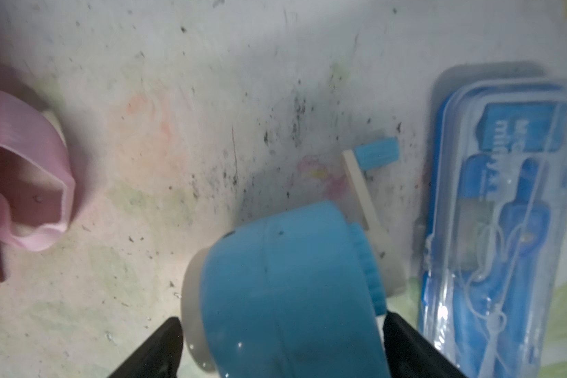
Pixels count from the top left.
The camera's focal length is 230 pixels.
- To center the gripper on the blue case at (508, 125), go left or right?
Options: left | right
- right
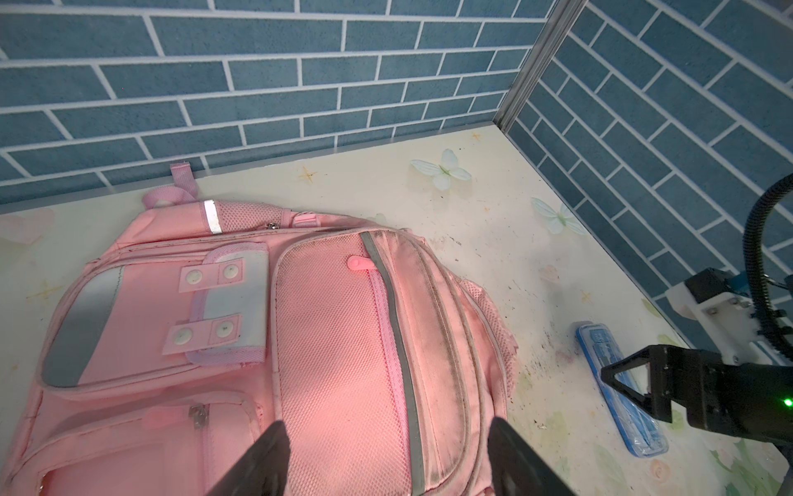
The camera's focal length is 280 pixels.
- To center the gripper on the blue case at (642, 436), go left or right?
Options: right | left
- right
